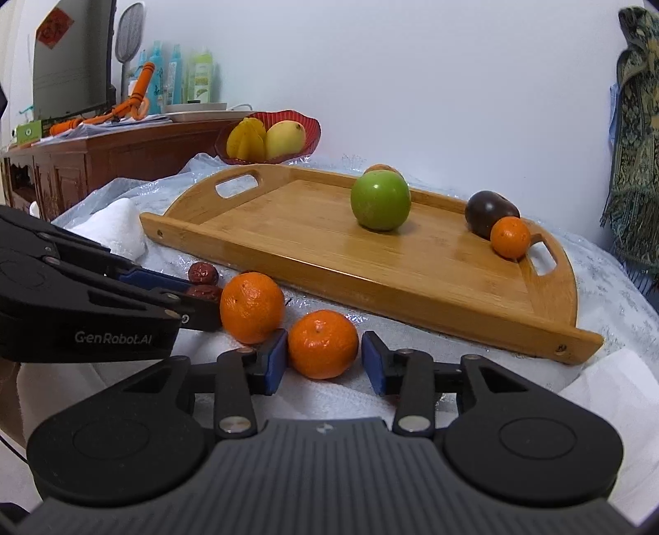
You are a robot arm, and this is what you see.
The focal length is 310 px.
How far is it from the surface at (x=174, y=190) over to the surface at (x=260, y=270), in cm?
30.0 centimeters
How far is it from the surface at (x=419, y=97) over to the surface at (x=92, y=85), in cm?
87.1 centimeters
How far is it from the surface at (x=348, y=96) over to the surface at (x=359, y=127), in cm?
8.5 centimeters
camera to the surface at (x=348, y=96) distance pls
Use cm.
69.2 centimeters
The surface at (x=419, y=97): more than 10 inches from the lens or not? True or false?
True
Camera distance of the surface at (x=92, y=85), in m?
0.549 meters
